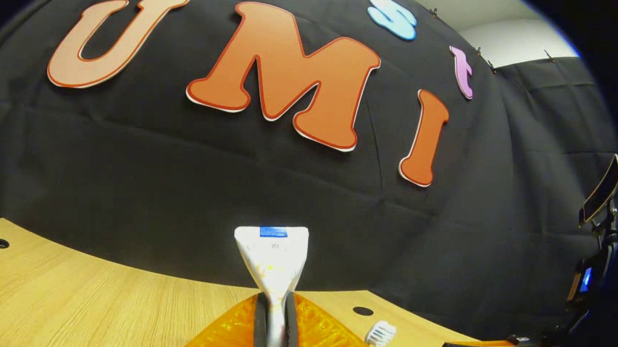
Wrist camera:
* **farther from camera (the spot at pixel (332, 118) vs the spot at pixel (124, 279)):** the spot at pixel (332, 118)
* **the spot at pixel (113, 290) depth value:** 24 cm
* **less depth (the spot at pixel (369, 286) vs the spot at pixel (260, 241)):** the spot at pixel (260, 241)
